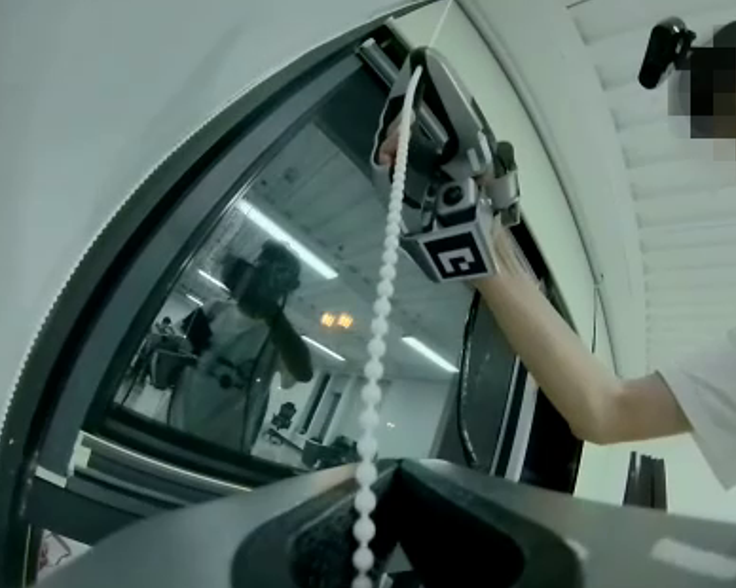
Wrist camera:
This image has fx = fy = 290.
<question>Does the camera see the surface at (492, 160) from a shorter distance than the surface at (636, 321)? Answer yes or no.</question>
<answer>Yes.</answer>
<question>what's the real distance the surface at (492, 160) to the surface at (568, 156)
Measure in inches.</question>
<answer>45.6 inches.</answer>
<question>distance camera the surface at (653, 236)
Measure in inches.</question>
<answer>48.9 inches.</answer>
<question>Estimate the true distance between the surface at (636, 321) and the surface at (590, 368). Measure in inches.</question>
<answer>84.6 inches.</answer>
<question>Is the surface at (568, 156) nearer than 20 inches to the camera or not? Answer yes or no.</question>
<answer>No.</answer>
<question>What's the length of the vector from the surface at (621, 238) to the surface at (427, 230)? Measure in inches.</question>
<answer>63.4 inches.</answer>
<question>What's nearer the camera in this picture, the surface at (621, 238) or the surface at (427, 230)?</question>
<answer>The surface at (427, 230).</answer>
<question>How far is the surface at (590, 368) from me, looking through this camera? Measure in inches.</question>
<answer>10.1 inches.</answer>
